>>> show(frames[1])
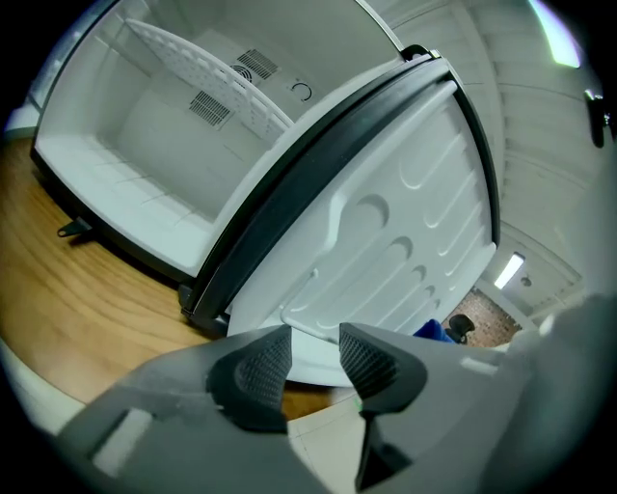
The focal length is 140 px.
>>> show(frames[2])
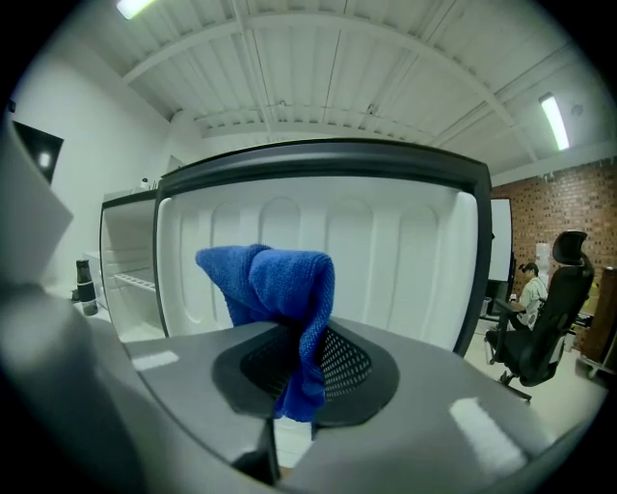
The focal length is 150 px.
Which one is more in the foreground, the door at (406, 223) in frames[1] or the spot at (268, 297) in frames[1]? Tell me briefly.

The closer one is the spot at (268, 297) in frames[1].

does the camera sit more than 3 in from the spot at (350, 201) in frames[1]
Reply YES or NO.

YES

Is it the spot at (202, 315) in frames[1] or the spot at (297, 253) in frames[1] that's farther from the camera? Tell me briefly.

Farther: the spot at (202, 315) in frames[1]

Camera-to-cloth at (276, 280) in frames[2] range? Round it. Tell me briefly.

I'd say 3 in.

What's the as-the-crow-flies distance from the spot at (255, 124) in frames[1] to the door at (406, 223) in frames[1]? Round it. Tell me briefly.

Close to 12 in.

